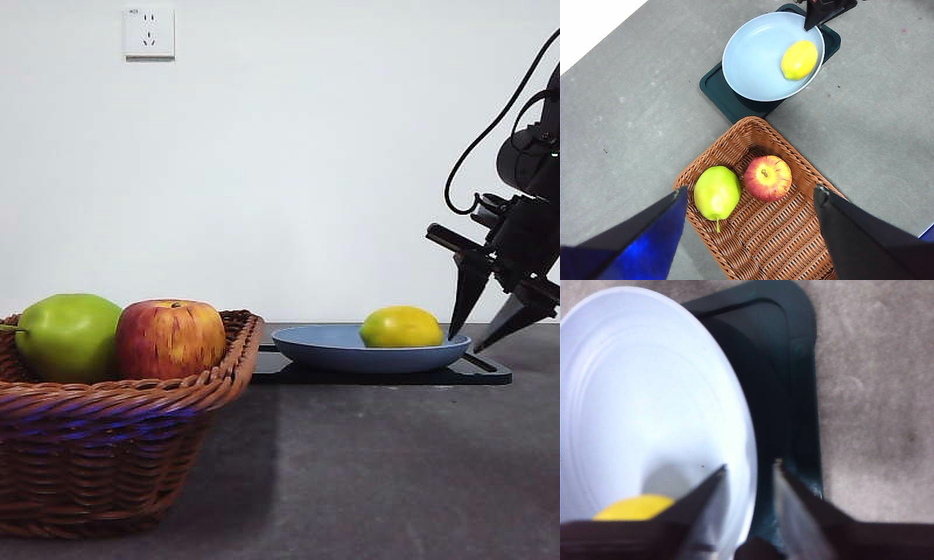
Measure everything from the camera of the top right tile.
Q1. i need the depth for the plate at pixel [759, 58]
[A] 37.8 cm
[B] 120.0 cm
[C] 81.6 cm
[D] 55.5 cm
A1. [D]

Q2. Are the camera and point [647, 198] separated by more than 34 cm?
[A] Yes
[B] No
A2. [A]

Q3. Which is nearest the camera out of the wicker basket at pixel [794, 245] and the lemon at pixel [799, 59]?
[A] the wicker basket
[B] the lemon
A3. [A]

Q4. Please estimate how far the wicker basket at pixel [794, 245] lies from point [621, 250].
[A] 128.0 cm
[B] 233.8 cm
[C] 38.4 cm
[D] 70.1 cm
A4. [C]

